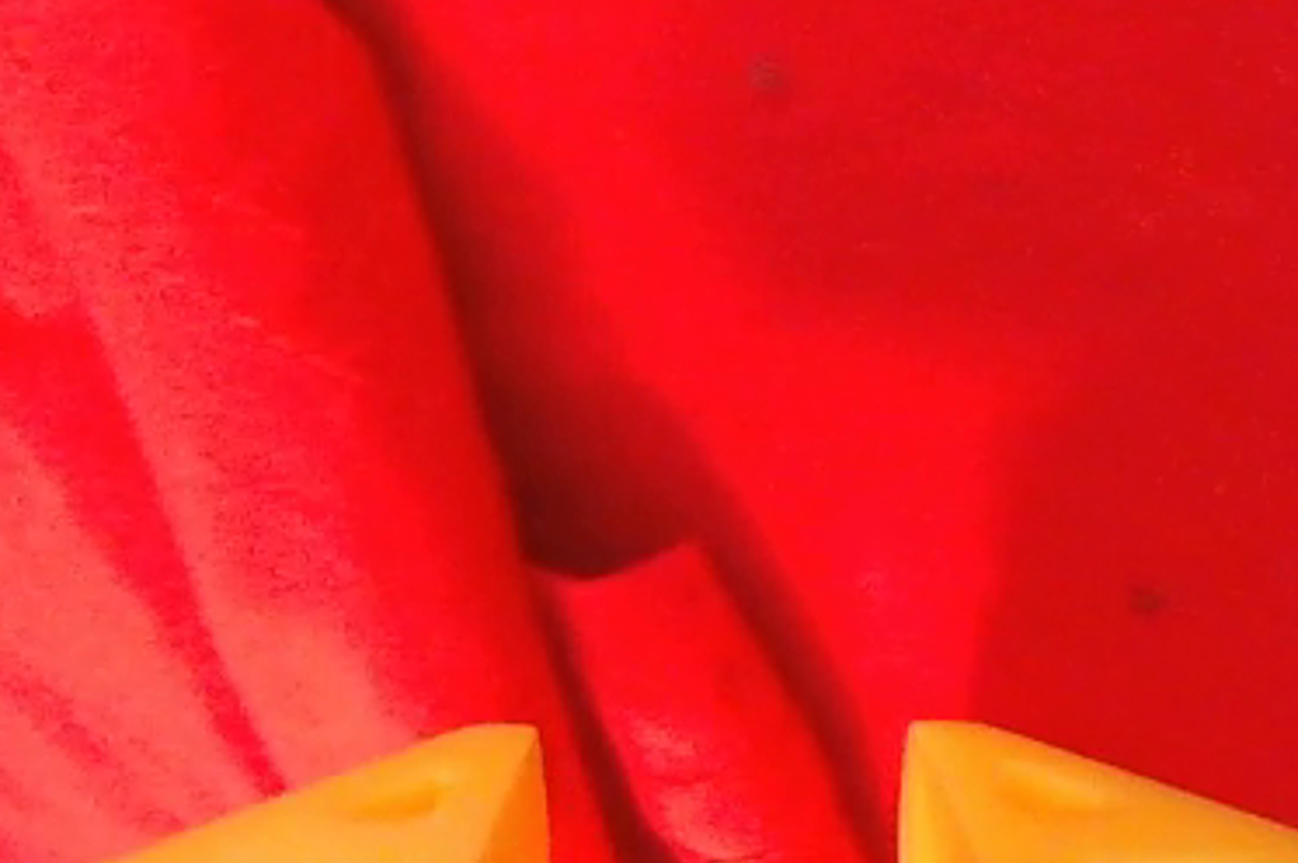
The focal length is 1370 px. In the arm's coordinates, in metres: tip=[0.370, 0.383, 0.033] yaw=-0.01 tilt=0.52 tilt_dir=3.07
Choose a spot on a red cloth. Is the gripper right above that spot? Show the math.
Red cloth: at (763, 102)
Going straight down, the gripper lands at: (831, 643)
Offset right in the picture: about -0.005 m
Offset up in the picture: about 0.043 m
Picture right, in the arm's axes = (cos(yaw), sin(yaw)) = (cos(-0.01), sin(-0.01)) = (1.000, -0.010)
Picture up, in the arm's axes = (-sin(yaw), cos(yaw)) = (0.010, 1.000)
Move = offset right * picture right + offset up * picture up = -0.005 * (1.000, -0.010) + 0.043 * (0.010, 1.000) = (-0.005, 0.043) m
Target = tip + move = (0.370, 0.383) + (-0.005, 0.043) = (0.365, 0.426) m
Length of the move = sqrt((-0.005)^2 + 0.043^2) = 0.043 m
Lined up (within 0.02 m)? 0.043 >= 0.02, so no
